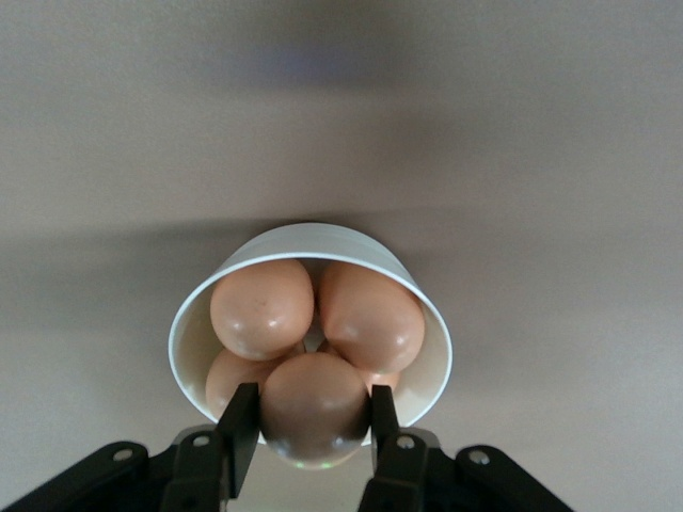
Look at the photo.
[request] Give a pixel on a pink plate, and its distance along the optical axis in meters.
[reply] There isn't a pink plate in this view.
